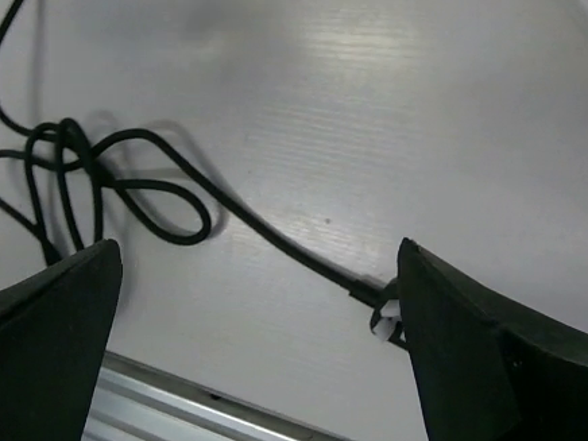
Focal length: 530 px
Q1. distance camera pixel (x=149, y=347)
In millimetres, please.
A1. 399 mm

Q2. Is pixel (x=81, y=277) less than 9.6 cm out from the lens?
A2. no

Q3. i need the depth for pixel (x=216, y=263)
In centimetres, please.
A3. 36.3 cm

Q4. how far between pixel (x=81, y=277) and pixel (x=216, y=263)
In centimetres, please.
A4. 24.3 cm

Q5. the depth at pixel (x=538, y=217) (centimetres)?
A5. 28.2 cm

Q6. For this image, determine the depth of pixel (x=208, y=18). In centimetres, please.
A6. 33.7 cm

